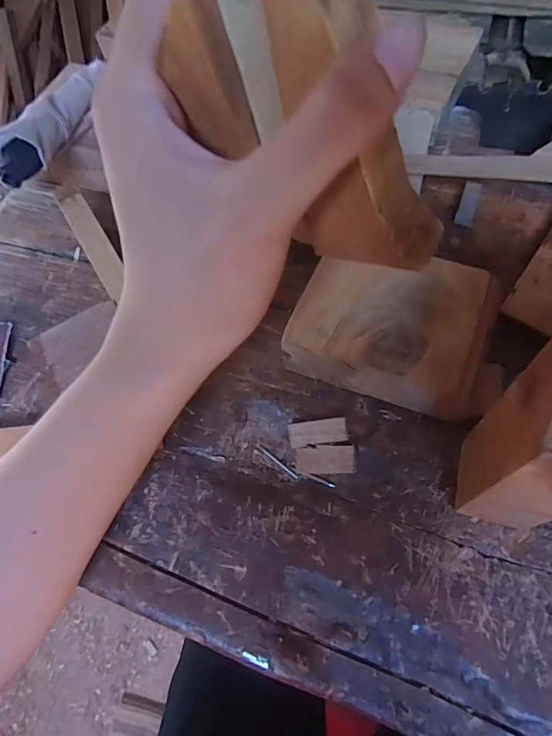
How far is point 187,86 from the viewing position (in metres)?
0.13

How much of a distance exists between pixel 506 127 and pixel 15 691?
1.38 metres

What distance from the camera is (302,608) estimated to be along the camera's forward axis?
8.54 inches

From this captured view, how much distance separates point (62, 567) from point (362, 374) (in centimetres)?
17.0

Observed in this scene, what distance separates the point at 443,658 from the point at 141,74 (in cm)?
26.6

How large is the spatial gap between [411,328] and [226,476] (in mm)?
131

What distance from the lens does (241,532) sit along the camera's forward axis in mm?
231

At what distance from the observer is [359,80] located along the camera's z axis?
0.11m

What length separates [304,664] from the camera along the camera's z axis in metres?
0.21

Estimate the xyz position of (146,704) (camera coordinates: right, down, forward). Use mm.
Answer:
(-166, 431, 557)

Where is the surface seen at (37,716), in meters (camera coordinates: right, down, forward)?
(-0.537, 0.784, 0.978)

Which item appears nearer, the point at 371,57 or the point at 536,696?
the point at 371,57

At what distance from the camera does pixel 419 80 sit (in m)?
0.35

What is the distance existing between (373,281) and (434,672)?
7.84 inches

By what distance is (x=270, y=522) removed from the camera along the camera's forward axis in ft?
0.76

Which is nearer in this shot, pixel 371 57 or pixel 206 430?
pixel 371 57

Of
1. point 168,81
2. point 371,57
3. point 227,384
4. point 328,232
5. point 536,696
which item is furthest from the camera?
point 227,384

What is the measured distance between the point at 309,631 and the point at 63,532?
0.415 feet

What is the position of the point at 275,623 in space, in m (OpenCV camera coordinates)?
(0.000, 0.126, 0.215)

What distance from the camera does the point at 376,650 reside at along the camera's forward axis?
0.21 metres

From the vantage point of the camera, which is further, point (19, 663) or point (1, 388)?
point (1, 388)

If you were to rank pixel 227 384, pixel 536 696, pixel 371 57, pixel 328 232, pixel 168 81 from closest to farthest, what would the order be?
pixel 371 57
pixel 168 81
pixel 328 232
pixel 536 696
pixel 227 384

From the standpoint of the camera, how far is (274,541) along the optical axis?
227 millimetres
